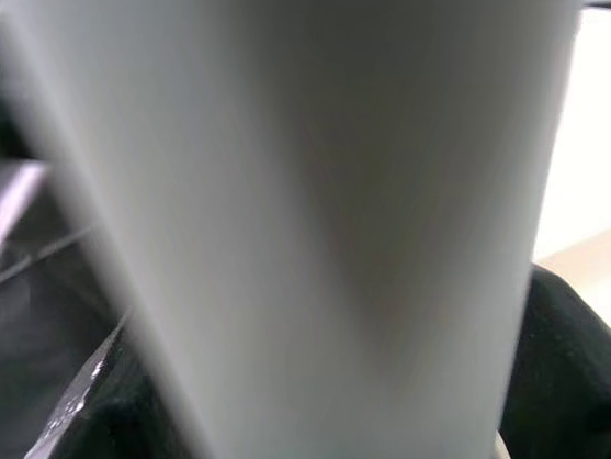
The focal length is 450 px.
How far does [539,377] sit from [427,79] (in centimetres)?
4.8

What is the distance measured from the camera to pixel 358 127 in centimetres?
4.7

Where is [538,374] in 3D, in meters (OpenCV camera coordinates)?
(0.035, 0.022, 0.066)

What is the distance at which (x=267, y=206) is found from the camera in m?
0.053

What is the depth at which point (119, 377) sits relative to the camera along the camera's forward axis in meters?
0.062

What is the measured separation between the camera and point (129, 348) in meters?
0.065

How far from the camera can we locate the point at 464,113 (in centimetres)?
4.9

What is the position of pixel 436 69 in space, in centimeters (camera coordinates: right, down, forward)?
(1.3, -1.6, 4.6)

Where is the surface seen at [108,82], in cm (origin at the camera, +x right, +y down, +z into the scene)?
(-2.2, -1.7, 5.0)

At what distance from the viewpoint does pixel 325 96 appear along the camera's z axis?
1.80 inches

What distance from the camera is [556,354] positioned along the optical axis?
0.207 ft

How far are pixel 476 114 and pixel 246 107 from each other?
0.084 feet

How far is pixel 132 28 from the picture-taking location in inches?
1.81

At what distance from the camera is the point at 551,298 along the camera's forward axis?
0.068 metres

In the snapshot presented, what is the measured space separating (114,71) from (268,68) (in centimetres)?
1.8
